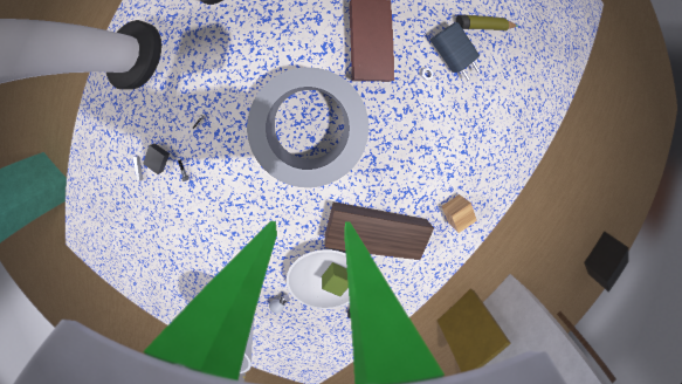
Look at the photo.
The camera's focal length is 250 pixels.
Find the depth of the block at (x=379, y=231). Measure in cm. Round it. 28 centimetres
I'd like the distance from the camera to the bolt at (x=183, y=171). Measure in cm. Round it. 26 centimetres
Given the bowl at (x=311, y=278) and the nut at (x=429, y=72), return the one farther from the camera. The bowl
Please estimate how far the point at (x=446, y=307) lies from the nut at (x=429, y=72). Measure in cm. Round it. 163 centimetres
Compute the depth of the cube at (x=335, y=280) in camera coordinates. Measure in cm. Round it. 29 centimetres
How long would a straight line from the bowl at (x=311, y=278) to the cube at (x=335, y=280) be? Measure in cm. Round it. 5 centimetres
